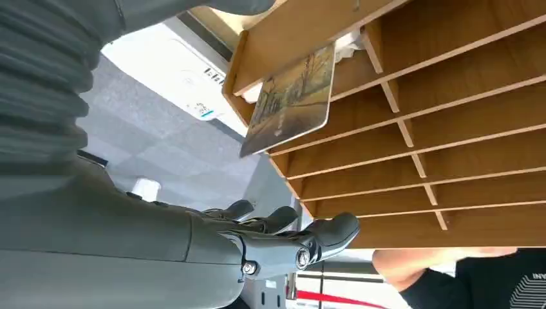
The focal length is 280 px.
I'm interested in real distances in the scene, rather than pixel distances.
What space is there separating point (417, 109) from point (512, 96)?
5.0cm

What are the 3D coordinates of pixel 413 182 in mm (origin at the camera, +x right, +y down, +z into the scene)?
(94, 18, 187)

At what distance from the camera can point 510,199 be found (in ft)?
0.55

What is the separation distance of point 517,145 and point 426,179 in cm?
5.1

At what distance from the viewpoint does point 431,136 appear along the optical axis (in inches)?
6.63

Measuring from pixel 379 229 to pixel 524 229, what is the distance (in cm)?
9.5

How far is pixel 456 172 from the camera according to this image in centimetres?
17.3

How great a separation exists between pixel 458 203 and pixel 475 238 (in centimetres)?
3.3

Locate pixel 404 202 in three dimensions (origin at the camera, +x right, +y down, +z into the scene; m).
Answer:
(0.099, 0.035, 0.209)

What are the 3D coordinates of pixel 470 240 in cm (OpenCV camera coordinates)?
(14.0, 6.0, 19.6)

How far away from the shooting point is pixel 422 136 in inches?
6.77

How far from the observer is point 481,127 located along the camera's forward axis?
0.15 m

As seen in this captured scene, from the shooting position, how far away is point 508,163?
0.16 meters

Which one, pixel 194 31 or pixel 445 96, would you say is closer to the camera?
pixel 445 96

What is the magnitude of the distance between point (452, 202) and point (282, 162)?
12.6cm

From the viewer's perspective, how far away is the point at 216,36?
23.6cm

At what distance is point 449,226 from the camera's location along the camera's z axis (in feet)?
0.68

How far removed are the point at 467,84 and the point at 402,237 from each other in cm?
13.2

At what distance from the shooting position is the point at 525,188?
6.56 inches
